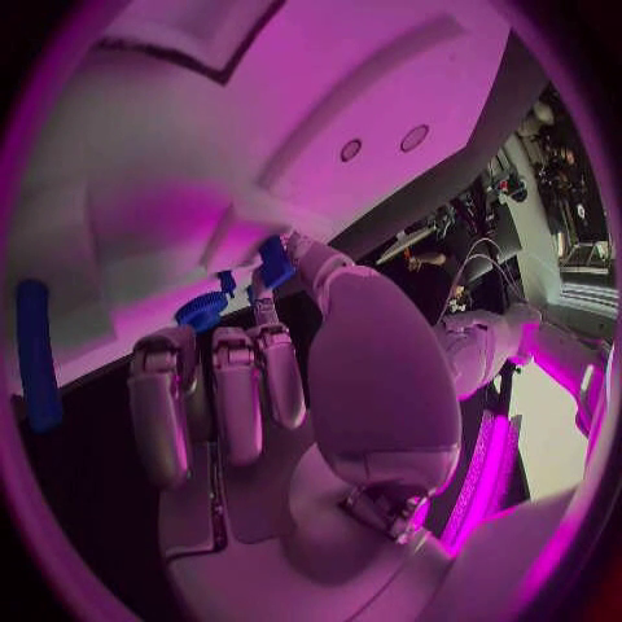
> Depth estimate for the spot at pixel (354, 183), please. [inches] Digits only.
4.3
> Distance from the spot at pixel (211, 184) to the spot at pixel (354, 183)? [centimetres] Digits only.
9.3
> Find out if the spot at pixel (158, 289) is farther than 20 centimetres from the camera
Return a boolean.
false
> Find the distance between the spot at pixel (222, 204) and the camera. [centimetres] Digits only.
7.5
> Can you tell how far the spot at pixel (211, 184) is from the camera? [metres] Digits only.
0.061
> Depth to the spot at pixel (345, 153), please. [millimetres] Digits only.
75
